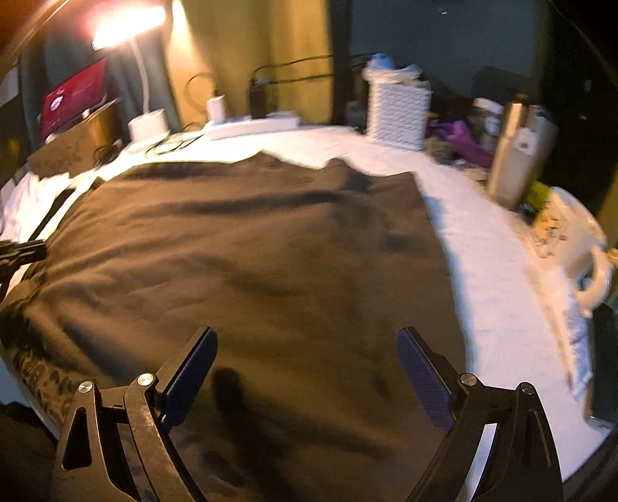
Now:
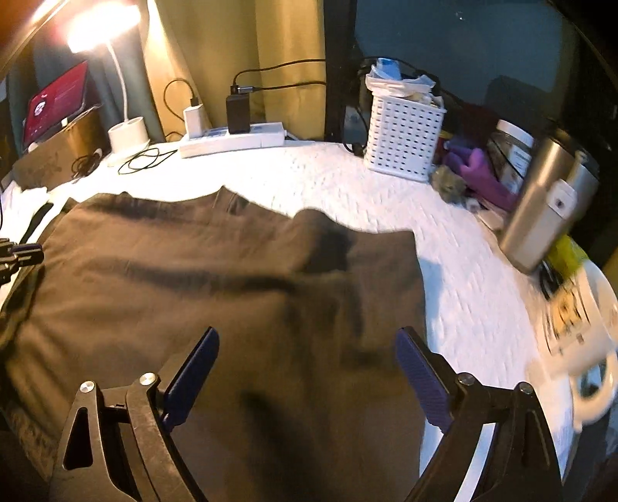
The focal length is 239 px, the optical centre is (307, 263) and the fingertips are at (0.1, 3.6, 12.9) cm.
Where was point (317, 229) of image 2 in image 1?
[346, 171]
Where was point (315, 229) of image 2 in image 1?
[345, 171]
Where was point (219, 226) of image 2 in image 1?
[260, 176]
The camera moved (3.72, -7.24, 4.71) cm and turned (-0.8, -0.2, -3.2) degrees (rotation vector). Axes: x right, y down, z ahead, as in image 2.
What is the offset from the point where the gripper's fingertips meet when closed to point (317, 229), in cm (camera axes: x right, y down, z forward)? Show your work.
Same point in image 1: (346, 171)
Lens distortion: too large to triangulate
Depth ≈ 19.2 cm
Right of the camera = (x - centre x) · depth / focal length = (317 - 307) · 19.2 / 239 = 0.8 cm
Down from the camera = (y - centre y) · depth / focal length = (229 - 263) · 19.2 / 239 = -2.7 cm
From the fingertips = (right, down, depth) - fingertips = (0.8, -2.7, 19.2) - (0.1, 3.6, 12.9) = (0.7, -6.3, 6.3) cm
Would closing now pinch that exact spot? no
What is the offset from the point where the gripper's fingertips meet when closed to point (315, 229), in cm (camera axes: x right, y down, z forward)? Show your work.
Same point in image 1: (345, 171)
Lens distortion: too large to triangulate
Depth ≈ 19.2 cm
Right of the camera = (x - centre x) · depth / focal length = (315 - 307) · 19.2 / 239 = 0.6 cm
Down from the camera = (y - centre y) · depth / focal length = (229 - 263) · 19.2 / 239 = -2.7 cm
From the fingertips = (right, down, depth) - fingertips = (0.6, -2.7, 19.2) - (0.1, 3.6, 12.9) = (0.5, -6.3, 6.3) cm
Would closing now pinch that exact spot? no
